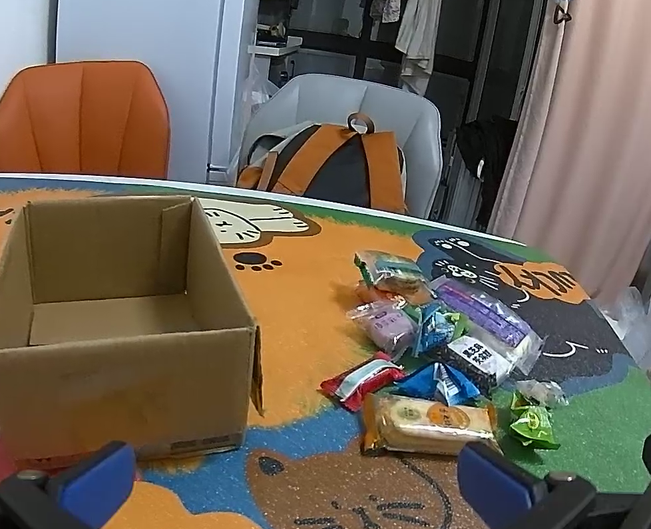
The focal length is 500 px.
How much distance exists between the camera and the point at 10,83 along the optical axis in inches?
40.00

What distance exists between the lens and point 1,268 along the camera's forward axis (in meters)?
0.268

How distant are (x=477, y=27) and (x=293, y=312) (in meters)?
3.375

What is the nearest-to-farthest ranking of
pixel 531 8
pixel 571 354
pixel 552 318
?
pixel 571 354 → pixel 552 318 → pixel 531 8

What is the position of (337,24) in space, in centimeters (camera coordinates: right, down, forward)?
(9.9, -169.2, 319.9)

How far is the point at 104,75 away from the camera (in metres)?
1.138

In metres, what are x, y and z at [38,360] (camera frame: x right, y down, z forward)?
(-0.141, 0.044, 0.212)

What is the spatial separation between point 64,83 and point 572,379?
1271 millimetres

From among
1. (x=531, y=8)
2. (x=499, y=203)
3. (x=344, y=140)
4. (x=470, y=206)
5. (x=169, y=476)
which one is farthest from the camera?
(x=531, y=8)

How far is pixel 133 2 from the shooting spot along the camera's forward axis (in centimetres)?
112.2

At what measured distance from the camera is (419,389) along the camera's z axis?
1.191 feet

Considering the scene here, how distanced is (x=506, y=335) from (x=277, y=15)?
3165 mm

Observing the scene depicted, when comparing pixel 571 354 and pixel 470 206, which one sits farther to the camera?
pixel 470 206

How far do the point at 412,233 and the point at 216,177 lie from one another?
81.1cm

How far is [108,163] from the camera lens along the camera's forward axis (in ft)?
3.845

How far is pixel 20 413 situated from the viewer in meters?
0.220

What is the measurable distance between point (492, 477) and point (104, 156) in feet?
4.143

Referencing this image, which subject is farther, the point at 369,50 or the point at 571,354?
the point at 369,50

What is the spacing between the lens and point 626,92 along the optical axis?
161.8cm

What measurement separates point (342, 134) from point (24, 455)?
95.6 cm

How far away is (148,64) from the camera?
1200 mm

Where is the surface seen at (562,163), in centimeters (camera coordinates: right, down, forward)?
(91.1, -41.0, 174.1)

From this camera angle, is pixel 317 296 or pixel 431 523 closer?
pixel 431 523
